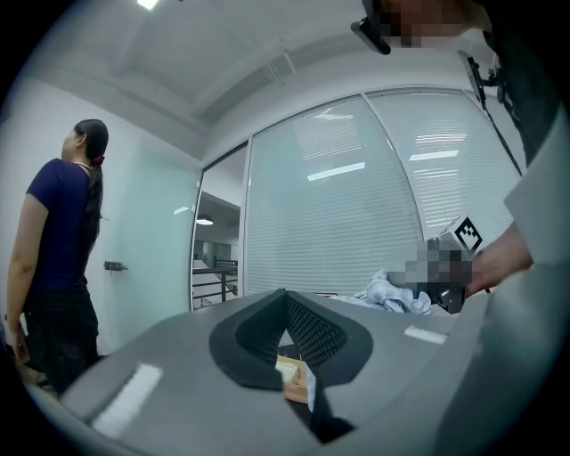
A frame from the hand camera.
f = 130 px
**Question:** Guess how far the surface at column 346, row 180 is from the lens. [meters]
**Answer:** ~0.749 meters

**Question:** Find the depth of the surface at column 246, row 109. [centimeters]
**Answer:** ~153.0 centimeters

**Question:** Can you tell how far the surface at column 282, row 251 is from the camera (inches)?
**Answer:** ~33.5 inches

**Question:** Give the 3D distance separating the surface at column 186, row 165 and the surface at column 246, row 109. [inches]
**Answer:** ~45.7 inches

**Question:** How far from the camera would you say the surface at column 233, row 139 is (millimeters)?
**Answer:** ~1431 millimeters

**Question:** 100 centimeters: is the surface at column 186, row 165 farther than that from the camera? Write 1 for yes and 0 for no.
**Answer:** 1

